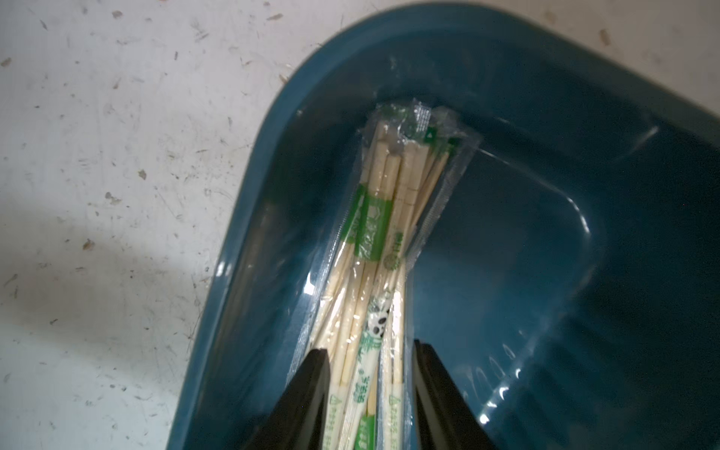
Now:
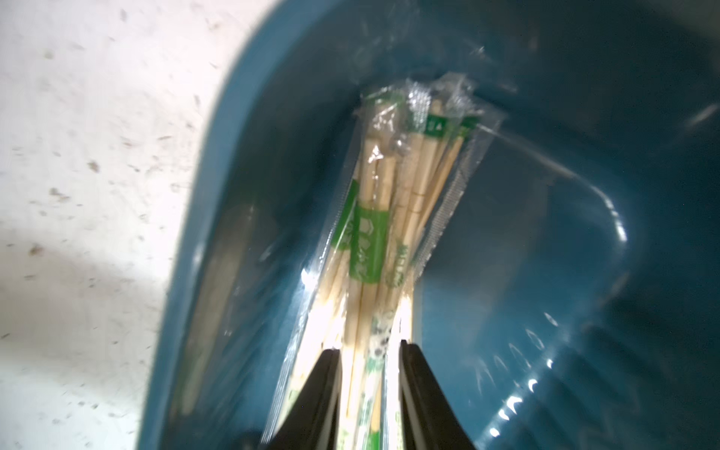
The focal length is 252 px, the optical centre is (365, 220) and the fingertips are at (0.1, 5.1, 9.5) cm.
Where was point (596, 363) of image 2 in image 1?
[572, 349]
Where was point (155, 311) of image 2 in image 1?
[183, 300]
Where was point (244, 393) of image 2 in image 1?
[255, 378]
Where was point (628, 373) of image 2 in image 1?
[600, 358]
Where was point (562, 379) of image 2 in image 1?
[544, 366]
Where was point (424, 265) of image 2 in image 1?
[415, 259]
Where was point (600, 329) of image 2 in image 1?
[574, 318]
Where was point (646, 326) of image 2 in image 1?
[611, 313]
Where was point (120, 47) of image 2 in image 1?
[172, 79]
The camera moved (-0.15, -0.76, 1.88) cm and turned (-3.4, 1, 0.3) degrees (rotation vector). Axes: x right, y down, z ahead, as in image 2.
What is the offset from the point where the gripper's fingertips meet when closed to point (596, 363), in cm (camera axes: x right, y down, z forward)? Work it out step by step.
Match in image 1: (572, 349)
Lens distortion: small
With the camera's turn undone = (572, 349) rotated by (3.4, -1, -0.3) degrees = (560, 328)
Shift in x = 560 - 596 = -36 px
Pixels from centre = 560 - 365 = 195 px
Depth = (focal length * move right - pixels from centre * move ahead) / shift = (252 * (-0.15) - 195 * 1.88) / (-36) = (-37.8 - 366.6) / (-36) = -404.4 / (-36) = 11.2 cm
Right of the camera ~ 10.2 cm
Down from the camera ~ 5.9 cm
From the fingertips = (right, down, depth) - fingertips = (10.2, 5.9, 11.2) - (0.1, 5.1, 9.5) = (10.1, 0.8, 1.7) cm
Between the fingers? no
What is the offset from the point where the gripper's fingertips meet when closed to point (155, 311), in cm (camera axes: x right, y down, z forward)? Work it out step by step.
Match in image 1: (183, 300)
Lens distortion: small
With the camera's turn undone = (183, 300) rotated by (3.4, -1, -0.3) degrees = (180, 286)
Shift in x = 180 - 155 = 25 px
Pixels from centre = 180 - 365 = -185 px
Depth = (focal length * move right - pixels from centre * move ahead) / shift = (252 * (-0.15) - (-185) * 1.88) / 25 = (-37.8 - (-347.8)) / 25 = 310 / 25 = 12.4 cm
Right of the camera ~ -10.4 cm
Down from the camera ~ 4.2 cm
From the fingertips = (right, down, depth) - fingertips = (-10.4, 4.2, 12.4) - (0.1, 5.1, 9.5) = (-10.5, -0.9, 2.9) cm
Between the fingers? no
